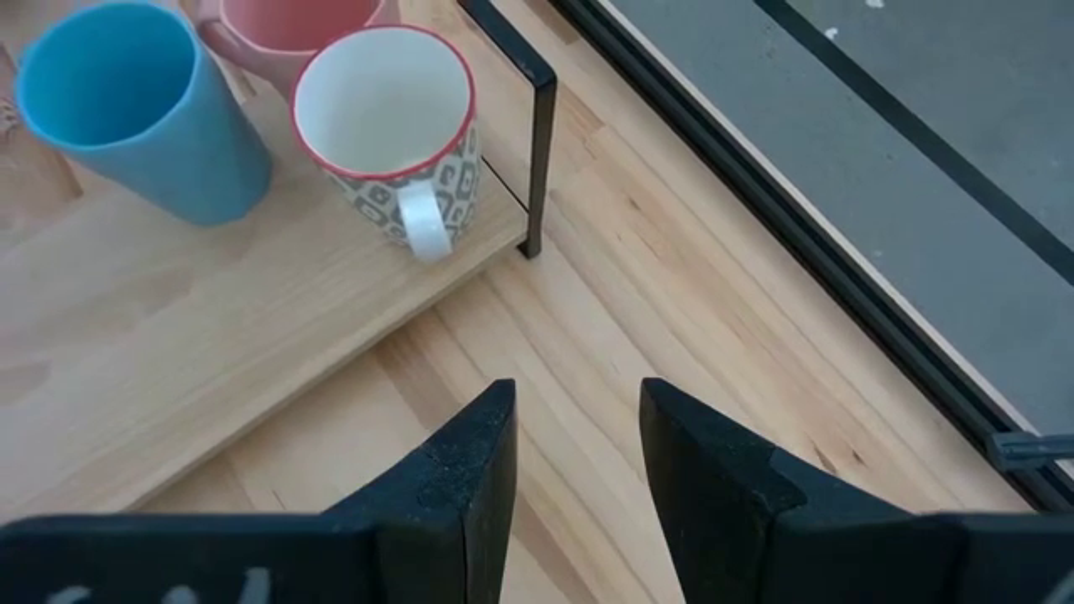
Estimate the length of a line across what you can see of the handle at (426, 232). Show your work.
Real span: about 3.7 cm
Endpoints: (411, 186), (435, 261)
Apparent span = sqrt((435 - 411)^2 + (261 - 186)^2) = 79 px
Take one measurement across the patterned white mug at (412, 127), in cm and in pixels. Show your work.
Real span: about 7.9 cm
Endpoints: (342, 189), (471, 77)
Apparent span = sqrt((471 - 342)^2 + (189 - 77)^2) = 171 px
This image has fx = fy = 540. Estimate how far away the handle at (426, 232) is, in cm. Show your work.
Depth = focal length * real span / apparent span = 540 * 3.7 / 79 = 25.3 cm
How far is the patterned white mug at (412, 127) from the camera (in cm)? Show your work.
Depth = focal length * real span / apparent span = 540 * 7.9 / 171 = 24.9 cm
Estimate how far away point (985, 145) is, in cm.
141.6
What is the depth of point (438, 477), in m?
0.066
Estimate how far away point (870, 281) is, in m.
0.373
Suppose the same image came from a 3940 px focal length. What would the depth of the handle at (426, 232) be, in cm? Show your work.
Depth = focal length * real span / apparent span = 3940 * 3.7 / 79 = 184.5 cm
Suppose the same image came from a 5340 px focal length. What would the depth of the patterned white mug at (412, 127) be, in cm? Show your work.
Depth = focal length * real span / apparent span = 5340 * 7.9 / 171 = 246.7 cm
